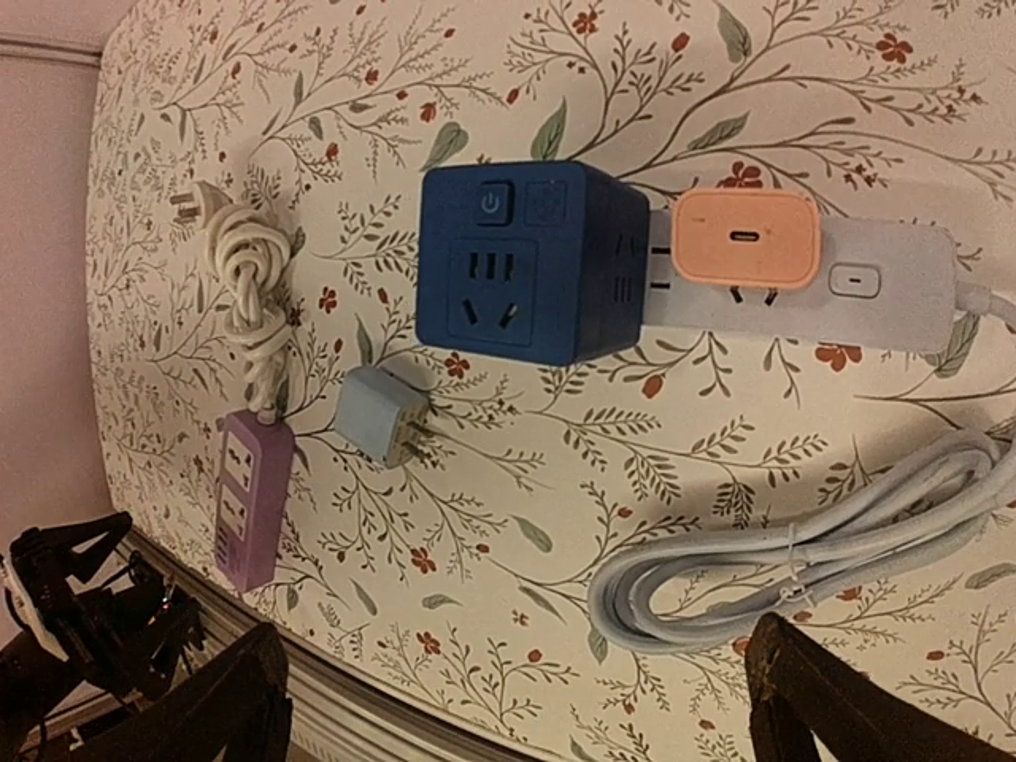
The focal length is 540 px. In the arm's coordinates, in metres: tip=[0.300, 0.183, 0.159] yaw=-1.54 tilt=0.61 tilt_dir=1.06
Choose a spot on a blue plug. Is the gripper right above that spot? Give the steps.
Blue plug: at (534, 250)
Going straight down, the gripper lands at: (695, 457)
Error right in the image ≈ -0.029 m
Error up in the image ≈ 0.081 m
Image right, in the arm's axes = (cos(yaw), sin(yaw)) = (cos(-1.54), sin(-1.54)) = (0.031, -1.000)
Image up, in the arm's axes = (-sin(yaw), cos(yaw)) = (1.000, 0.031)
Move = error right × image right + error up × image up = -0.029 × (0.031, -1.000) + 0.081 × (1.000, 0.031) = (0.080, 0.032) m
Target = tip + move = (0.300, 0.183) + (0.080, 0.032) = (0.380, 0.215) m
Length of the move = √(0.080² + 0.032²) = 0.086 m
Lined up (within 0.02 m)? 0.086 ≥ 0.02, so no
